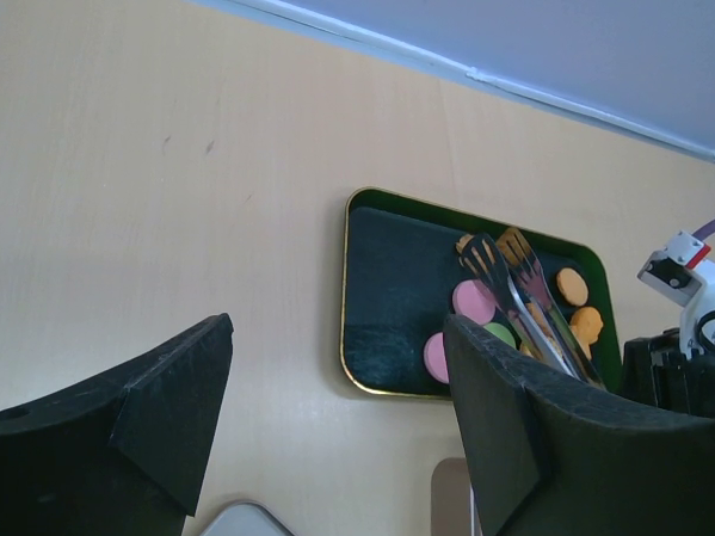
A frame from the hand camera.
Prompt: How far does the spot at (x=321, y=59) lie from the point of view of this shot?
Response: It's roughly 47.6 centimetres from the lens.

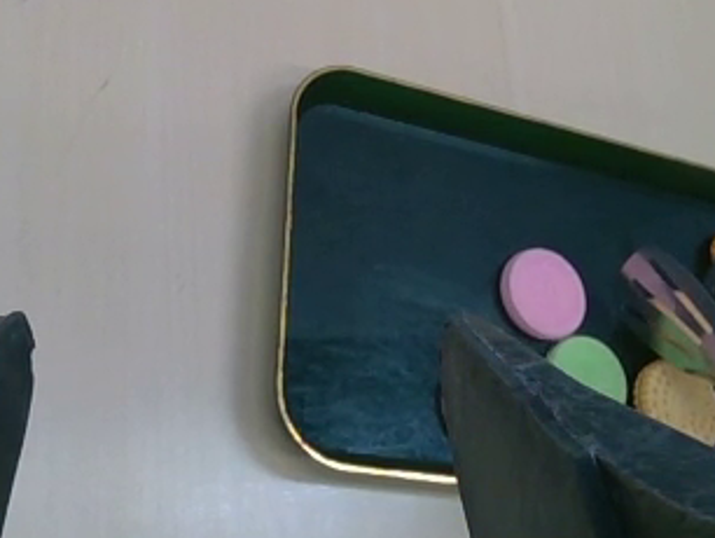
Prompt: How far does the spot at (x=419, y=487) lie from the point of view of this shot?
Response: It's roughly 39.1 centimetres from the lens.

